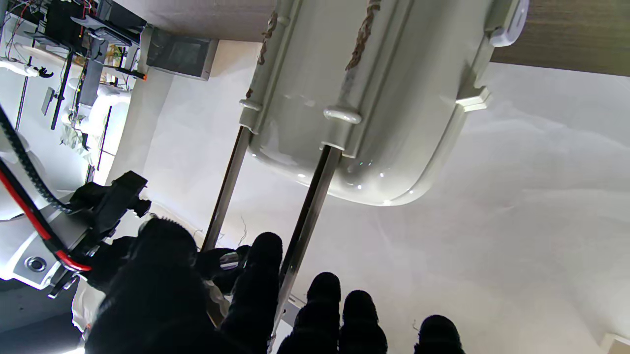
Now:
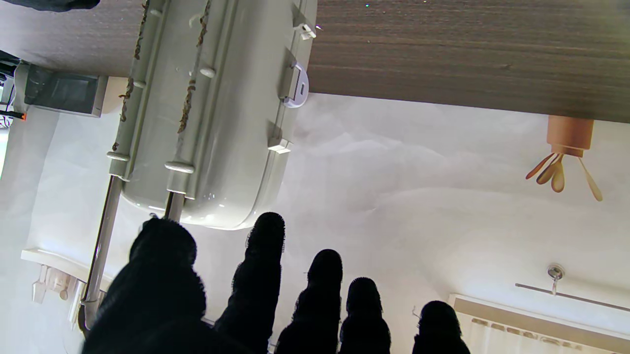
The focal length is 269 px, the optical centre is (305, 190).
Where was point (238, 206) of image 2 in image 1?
[404, 175]
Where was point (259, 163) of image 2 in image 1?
[441, 120]
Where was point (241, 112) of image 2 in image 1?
[439, 43]
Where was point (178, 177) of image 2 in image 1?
[339, 128]
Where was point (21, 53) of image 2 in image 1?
[148, 15]
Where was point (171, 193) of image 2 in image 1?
[327, 148]
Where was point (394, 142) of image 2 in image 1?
[555, 125]
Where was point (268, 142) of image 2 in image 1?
[459, 93]
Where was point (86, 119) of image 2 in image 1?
[196, 82]
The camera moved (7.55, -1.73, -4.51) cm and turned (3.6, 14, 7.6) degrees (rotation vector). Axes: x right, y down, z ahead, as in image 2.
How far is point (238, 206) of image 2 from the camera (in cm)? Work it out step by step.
In image 1: (404, 175)
Lens distortion: small
Corrected for the turn = (404, 175) rotated by (-3.6, -14, -7.6) degrees = (333, 184)
Parallax in x = 333 - 238 = 95 px
Pixels from centre = 333 - 305 = 28 px
Depth = (focal length × move right - pixels from centre × move ahead) / parallax = (269 × 7.55 - 28 × (-4.51)) / 95 = (2030.95 - (-126.28)) / 95 = 2157.23 / 95 = 22.7 cm
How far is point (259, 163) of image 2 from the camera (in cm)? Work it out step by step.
In image 1: (441, 120)
Lens distortion: small
Corrected for the turn = (441, 120) rotated by (-3.6, -14, -7.6) degrees = (357, 131)
Parallax in x = 357 - 259 = 98 px
Pixels from centre = 357 - 305 = 52 px
Depth = (focal length × move right - pixels from centre × move ahead) / parallax = (269 × 7.55 - 52 × (-4.51)) / 98 = (2030.95 - (-234.52)) / 98 = 2265.47 / 98 = 23.1 cm
